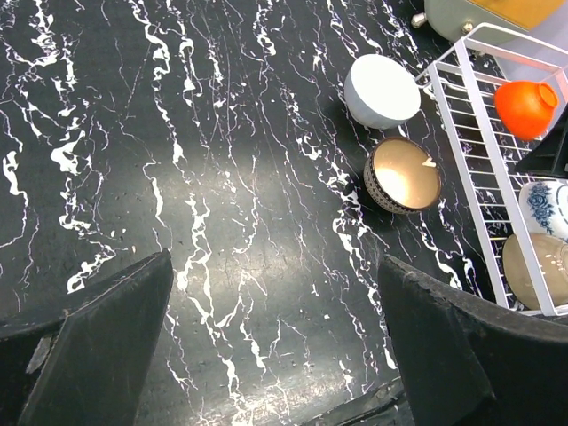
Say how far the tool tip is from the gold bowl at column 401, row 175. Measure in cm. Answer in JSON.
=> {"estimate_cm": 41.3}
